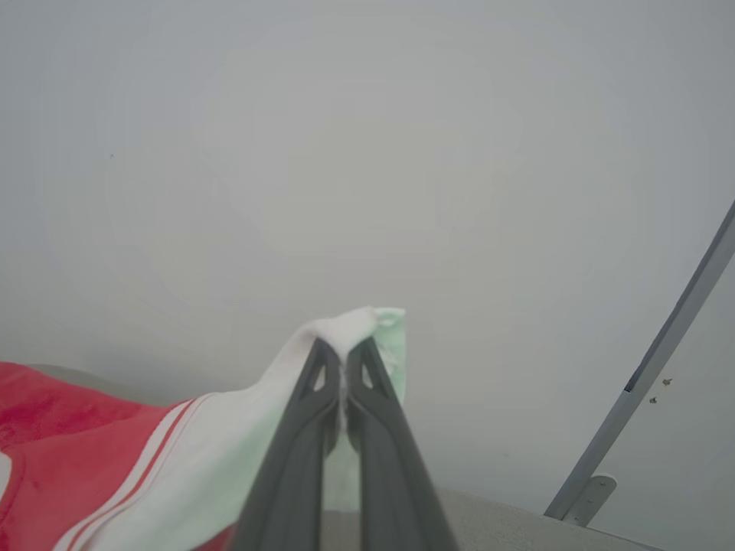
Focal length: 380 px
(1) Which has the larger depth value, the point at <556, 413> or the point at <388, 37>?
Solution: the point at <556, 413>
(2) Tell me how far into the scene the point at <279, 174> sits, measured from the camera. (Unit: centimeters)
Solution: about 49 cm
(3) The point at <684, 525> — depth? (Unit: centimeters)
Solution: about 69 cm
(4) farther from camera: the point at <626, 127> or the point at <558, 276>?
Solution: the point at <558, 276>
